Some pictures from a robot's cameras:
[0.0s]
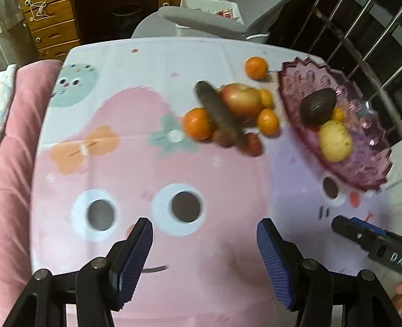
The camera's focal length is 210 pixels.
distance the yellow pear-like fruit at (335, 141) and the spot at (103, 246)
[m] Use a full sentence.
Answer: In the real scene, the yellow pear-like fruit at (335, 141) and the spot at (103, 246) are separated by 0.370m, point to point.
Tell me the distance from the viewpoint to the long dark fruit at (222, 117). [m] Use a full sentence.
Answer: The range from the camera to the long dark fruit at (222, 117) is 0.258m.
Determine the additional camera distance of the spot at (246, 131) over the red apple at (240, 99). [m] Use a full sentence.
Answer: The range offset of the spot at (246, 131) beyond the red apple at (240, 99) is 0.043m.
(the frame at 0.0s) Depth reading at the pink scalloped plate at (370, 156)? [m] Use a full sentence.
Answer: Measured from the camera, the pink scalloped plate at (370, 156) is 0.312m away.
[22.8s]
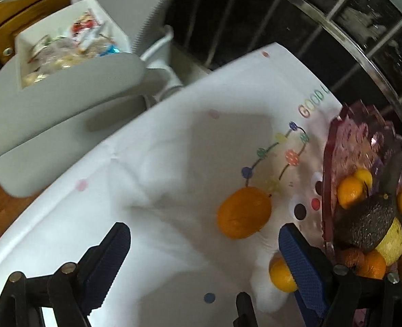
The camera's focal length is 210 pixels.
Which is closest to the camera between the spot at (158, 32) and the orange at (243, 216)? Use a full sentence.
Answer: From the camera's viewpoint, the closer of the spot at (158, 32) and the orange at (243, 216) is the orange at (243, 216).
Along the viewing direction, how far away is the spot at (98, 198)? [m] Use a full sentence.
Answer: The depth at the spot at (98, 198) is 0.164m.
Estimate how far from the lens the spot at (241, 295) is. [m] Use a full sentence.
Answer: The distance from the camera to the spot at (241, 295) is 0.148m.
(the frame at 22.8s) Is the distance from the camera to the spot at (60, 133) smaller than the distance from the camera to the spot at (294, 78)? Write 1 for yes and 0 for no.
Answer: 0
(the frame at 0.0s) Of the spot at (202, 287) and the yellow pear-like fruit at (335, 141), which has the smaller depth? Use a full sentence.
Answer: Of the spot at (202, 287) and the yellow pear-like fruit at (335, 141), nearest the camera position is the spot at (202, 287).
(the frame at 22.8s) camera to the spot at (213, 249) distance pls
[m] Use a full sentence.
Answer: The distance between the lens and the spot at (213, 249) is 0.172m.
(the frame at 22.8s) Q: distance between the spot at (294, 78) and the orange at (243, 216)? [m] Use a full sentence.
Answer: The spot at (294, 78) and the orange at (243, 216) are 0.241m apart.
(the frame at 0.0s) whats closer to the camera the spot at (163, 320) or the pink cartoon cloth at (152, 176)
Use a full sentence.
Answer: Of the spot at (163, 320) and the pink cartoon cloth at (152, 176), nearest the camera position is the spot at (163, 320).
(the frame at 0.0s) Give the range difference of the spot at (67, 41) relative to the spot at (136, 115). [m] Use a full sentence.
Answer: The depth gap between the spot at (136, 115) and the farther spot at (67, 41) is 0.640m.
